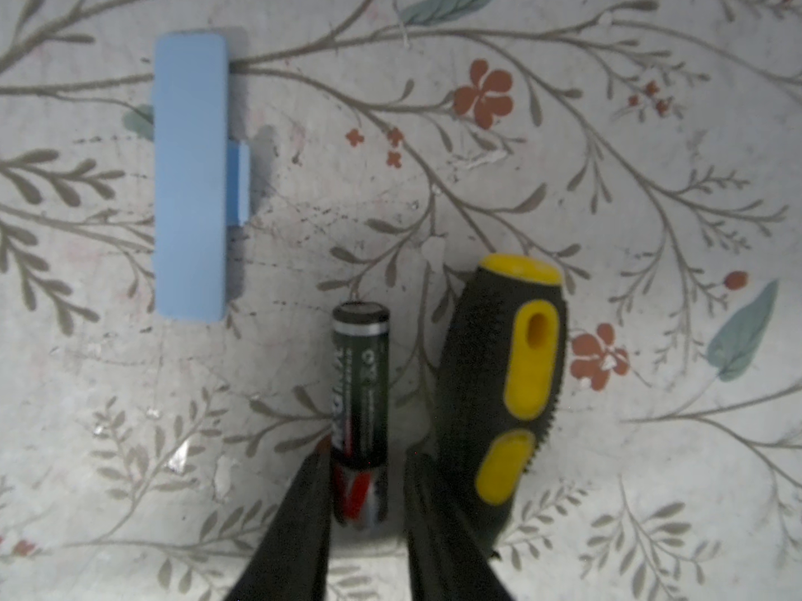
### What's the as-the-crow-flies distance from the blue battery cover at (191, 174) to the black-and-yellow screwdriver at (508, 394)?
3.2 inches.

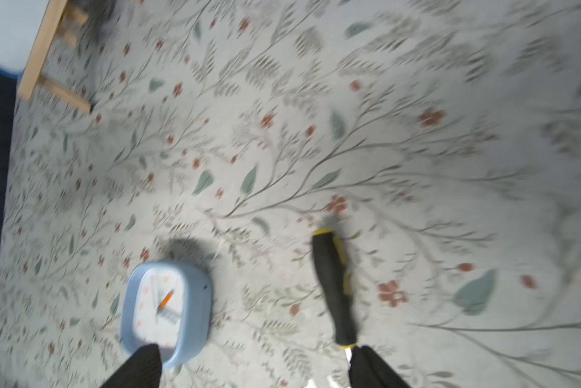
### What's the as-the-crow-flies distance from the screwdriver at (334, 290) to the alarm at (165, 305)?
7.3 inches.

